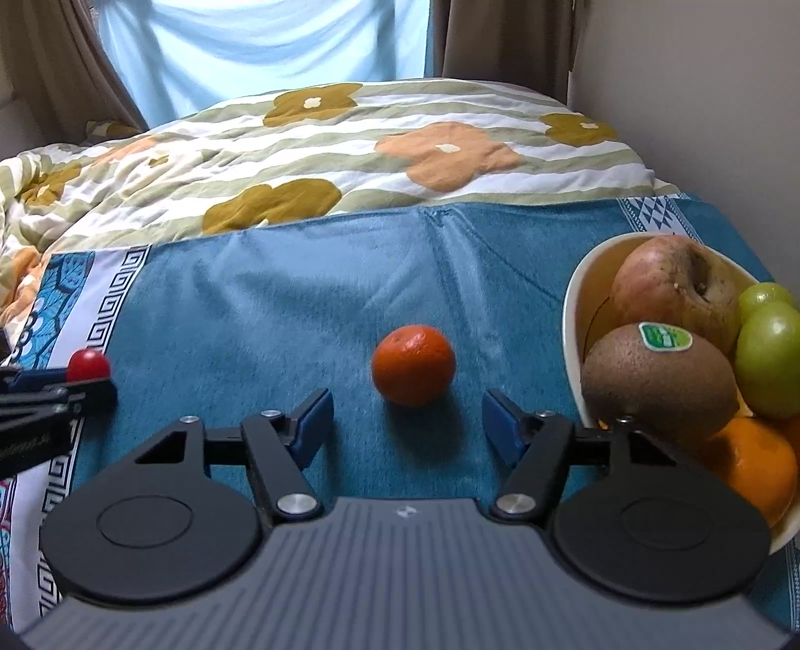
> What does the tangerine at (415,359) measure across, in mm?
Somewhere near 36 millimetres.
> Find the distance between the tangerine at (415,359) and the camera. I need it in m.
0.151 metres, roughly.
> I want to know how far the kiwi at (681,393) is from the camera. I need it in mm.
I'd estimate 95 millimetres.
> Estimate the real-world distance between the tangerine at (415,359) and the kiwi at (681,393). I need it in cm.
Best guess: 10.3 centimetres.
